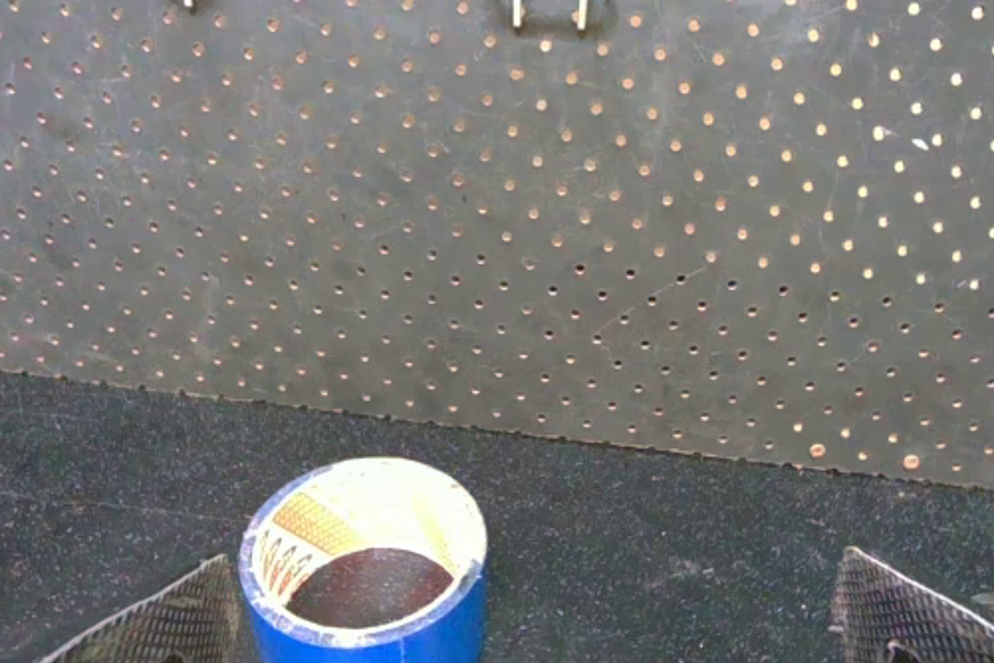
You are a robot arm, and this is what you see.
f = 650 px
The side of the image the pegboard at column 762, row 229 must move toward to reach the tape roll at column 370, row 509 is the left.
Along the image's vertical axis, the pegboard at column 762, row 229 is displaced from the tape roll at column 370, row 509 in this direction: up.
